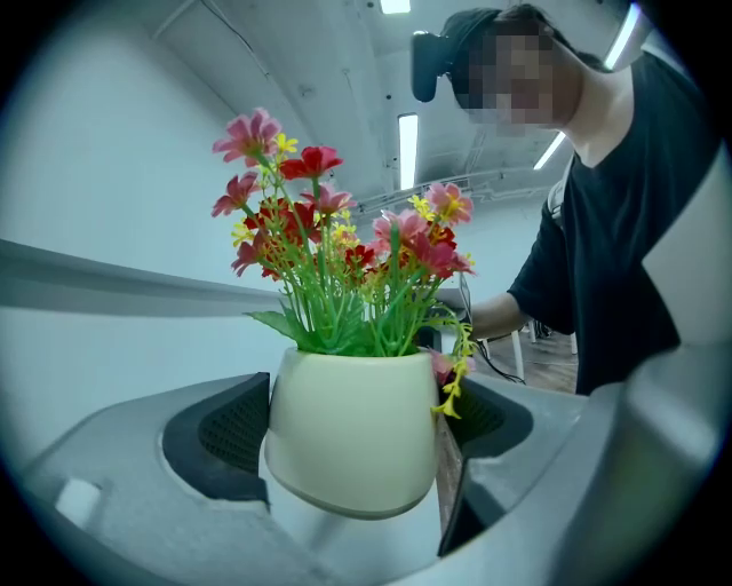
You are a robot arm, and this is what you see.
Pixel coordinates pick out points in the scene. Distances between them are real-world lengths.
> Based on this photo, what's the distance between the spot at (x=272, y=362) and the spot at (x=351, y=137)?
268.4 cm
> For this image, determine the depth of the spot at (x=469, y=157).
245.0 cm
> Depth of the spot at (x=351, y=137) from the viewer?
183.1 cm
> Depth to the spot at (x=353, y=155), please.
212.5 cm
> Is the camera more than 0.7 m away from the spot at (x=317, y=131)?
yep
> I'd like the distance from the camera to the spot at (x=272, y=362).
118.3 cm
